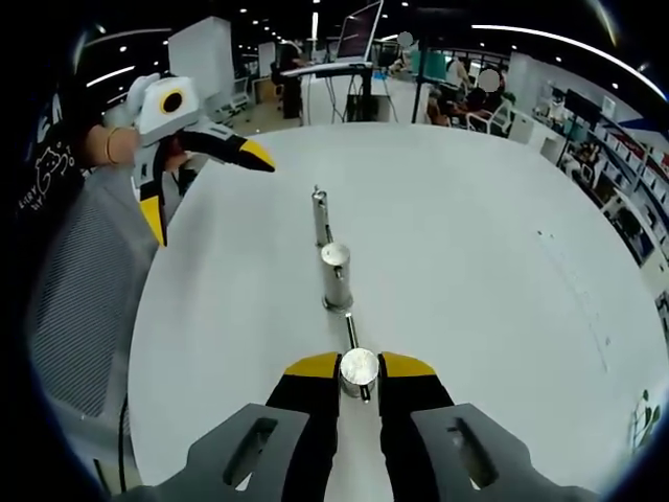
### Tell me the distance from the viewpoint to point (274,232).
0.249 metres

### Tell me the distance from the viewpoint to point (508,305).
0.187 metres

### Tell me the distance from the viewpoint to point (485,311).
0.185 metres

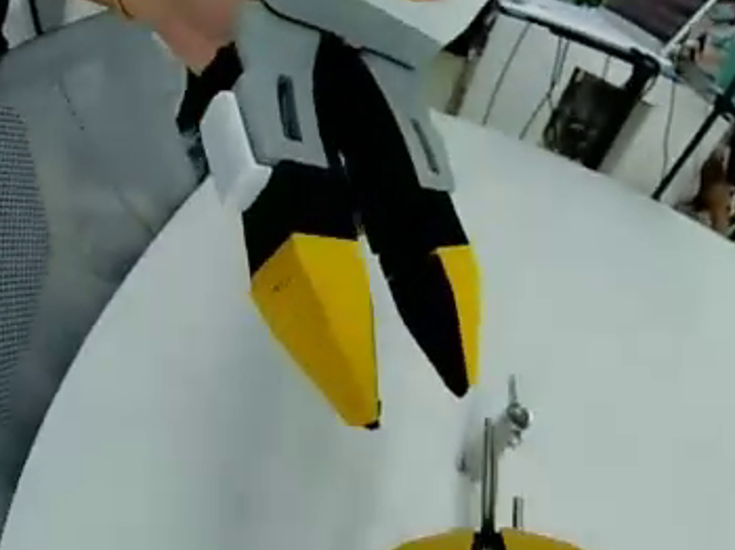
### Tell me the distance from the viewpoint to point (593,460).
0.235 metres

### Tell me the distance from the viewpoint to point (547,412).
0.257 metres

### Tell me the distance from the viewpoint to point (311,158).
0.119 metres

